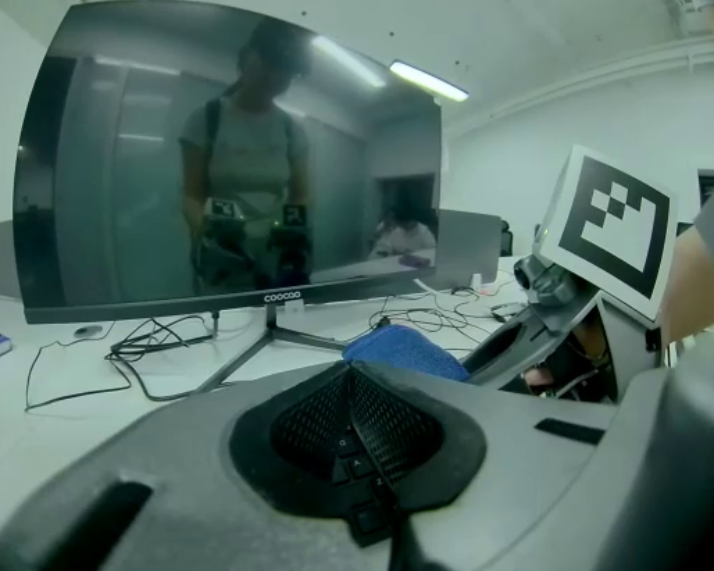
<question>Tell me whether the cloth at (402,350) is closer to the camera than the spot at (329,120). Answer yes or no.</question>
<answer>Yes.</answer>
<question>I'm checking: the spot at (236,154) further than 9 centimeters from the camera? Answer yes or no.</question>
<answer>Yes.</answer>
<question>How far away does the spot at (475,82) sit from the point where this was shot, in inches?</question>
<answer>81.2 inches.</answer>
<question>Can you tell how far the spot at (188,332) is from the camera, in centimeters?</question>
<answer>31.5 centimeters.</answer>
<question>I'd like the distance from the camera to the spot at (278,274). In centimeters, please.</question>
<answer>23.0 centimeters.</answer>
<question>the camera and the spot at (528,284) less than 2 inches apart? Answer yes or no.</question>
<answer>No.</answer>
